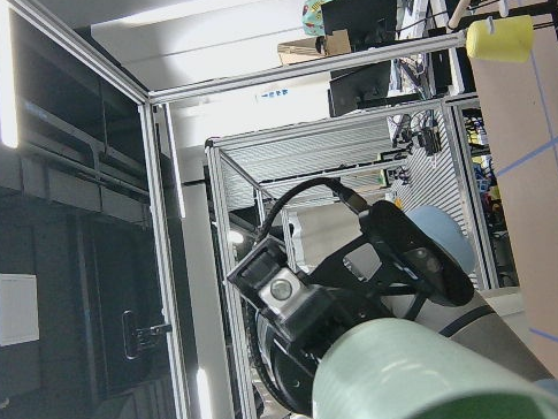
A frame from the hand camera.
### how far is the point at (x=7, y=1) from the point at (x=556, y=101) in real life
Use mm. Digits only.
1096

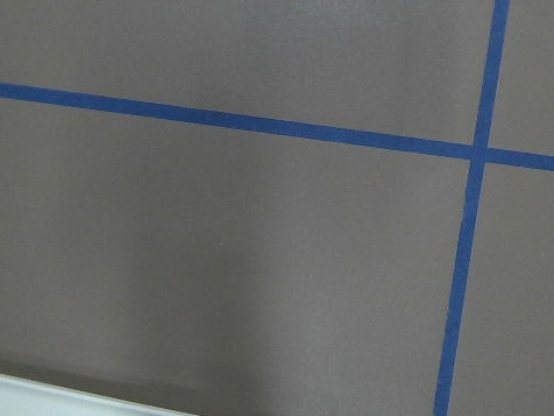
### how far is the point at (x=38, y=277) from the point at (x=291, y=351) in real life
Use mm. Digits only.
182

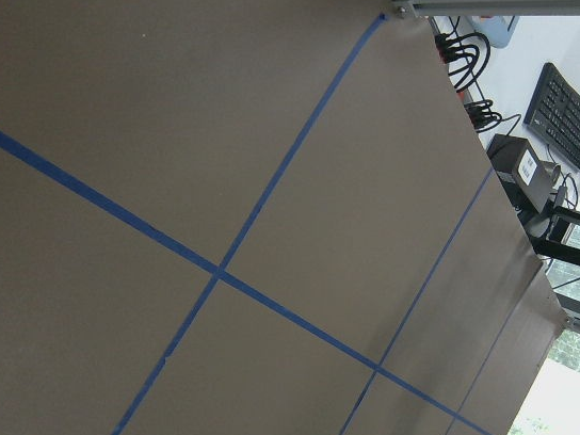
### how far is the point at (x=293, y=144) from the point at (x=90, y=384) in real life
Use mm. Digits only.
317

